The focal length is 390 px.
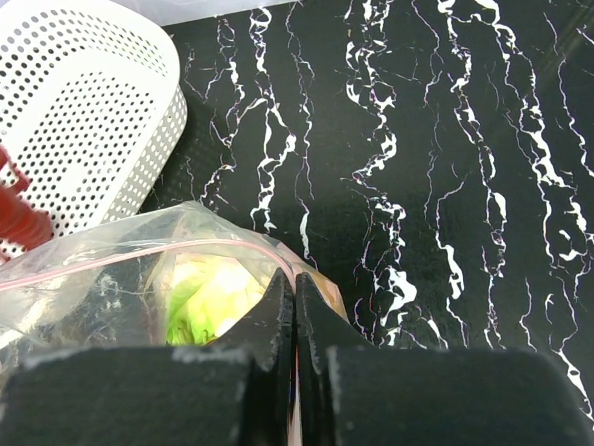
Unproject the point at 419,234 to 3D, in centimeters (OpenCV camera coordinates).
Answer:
(12.3, 1.2, 39.4)

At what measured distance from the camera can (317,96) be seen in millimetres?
444

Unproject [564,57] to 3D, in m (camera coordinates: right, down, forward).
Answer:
(0.285, -0.177, 0.414)

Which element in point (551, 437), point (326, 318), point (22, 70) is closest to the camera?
point (551, 437)

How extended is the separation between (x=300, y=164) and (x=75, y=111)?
289 mm

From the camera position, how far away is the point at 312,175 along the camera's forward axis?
16.68 inches

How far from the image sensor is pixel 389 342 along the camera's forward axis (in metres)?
0.38

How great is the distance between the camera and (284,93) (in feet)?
1.48

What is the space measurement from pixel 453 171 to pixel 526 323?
0.16 meters

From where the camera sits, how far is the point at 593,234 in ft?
1.22

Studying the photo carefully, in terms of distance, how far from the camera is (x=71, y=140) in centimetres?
47.0

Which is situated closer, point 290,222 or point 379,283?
point 379,283

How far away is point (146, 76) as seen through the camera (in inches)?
18.42

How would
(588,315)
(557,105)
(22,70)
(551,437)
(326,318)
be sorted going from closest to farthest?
(551,437) < (326,318) < (588,315) < (557,105) < (22,70)

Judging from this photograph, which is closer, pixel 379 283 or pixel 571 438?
pixel 571 438

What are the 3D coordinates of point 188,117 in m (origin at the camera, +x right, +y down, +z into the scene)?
(-0.127, -0.124, 0.462)

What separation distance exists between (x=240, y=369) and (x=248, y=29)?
50.8cm

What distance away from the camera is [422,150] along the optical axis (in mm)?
413

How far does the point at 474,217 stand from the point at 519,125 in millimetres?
111

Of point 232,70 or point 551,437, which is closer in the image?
point 551,437

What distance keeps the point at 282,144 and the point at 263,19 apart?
0.17 metres

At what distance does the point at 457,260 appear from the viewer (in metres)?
0.38

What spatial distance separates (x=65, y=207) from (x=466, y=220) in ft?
1.45
